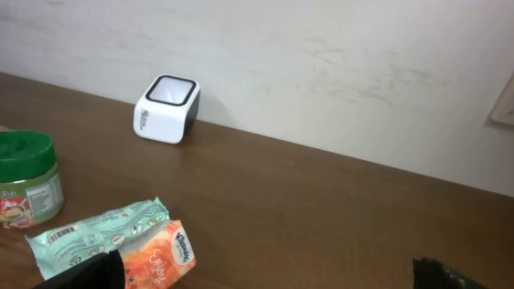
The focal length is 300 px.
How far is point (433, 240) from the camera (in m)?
0.427
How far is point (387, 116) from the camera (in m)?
0.583
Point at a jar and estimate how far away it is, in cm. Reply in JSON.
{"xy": [16, 175], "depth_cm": 27.6}
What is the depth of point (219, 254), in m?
0.328
